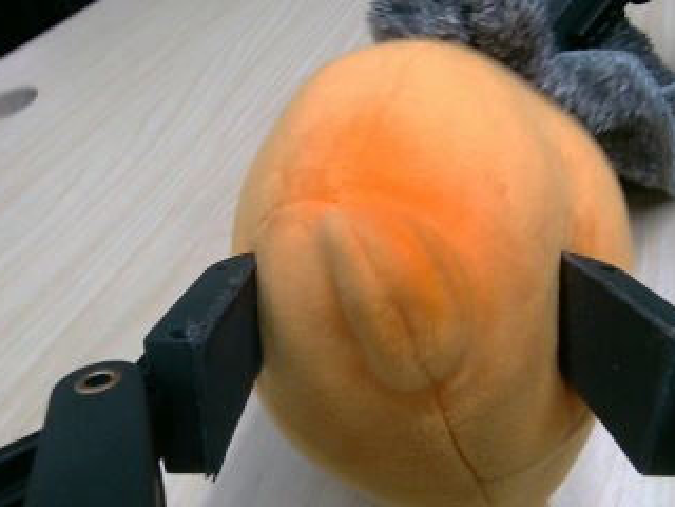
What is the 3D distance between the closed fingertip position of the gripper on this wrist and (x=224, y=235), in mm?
152

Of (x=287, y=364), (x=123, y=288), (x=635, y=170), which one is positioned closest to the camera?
(x=287, y=364)

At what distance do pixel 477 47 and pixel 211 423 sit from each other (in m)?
0.136

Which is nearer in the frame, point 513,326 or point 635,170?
point 513,326

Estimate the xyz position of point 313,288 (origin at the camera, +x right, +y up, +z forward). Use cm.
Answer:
(-0.4, -0.6, 8.4)

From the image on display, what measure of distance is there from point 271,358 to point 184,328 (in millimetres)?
26

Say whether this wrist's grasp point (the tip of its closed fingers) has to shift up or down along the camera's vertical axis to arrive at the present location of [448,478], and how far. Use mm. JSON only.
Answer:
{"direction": "down", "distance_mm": 36}

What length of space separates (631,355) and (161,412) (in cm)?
7.2

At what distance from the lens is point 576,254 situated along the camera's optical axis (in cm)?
9.1

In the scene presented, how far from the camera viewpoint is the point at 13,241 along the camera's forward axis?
0.269 m

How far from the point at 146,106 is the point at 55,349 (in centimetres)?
20.5

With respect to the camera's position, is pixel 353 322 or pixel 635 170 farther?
pixel 635 170

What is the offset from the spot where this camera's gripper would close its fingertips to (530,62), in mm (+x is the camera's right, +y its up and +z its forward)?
(44, 68, 30)

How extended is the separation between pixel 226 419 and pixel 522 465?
5.5 centimetres

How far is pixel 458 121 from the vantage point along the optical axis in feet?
0.278

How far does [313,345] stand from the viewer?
0.085 m

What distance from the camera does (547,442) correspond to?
0.281 ft

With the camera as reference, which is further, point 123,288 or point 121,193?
point 121,193

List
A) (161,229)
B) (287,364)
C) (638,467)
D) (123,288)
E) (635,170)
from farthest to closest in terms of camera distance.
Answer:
(161,229) → (123,288) → (635,170) → (287,364) → (638,467)

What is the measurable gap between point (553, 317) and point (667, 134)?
0.420ft

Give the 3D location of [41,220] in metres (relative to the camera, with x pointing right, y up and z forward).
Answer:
(-0.174, 0.019, 0.278)

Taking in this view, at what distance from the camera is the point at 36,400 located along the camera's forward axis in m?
0.197

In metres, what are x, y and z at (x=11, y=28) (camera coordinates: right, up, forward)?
(-1.197, 0.829, 1.744)

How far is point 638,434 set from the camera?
0.222 ft

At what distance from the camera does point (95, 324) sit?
8.60 inches

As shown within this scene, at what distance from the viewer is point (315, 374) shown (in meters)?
0.085

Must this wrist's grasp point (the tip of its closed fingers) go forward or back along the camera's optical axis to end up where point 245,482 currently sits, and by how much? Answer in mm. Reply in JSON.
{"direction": "forward", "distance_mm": 48}
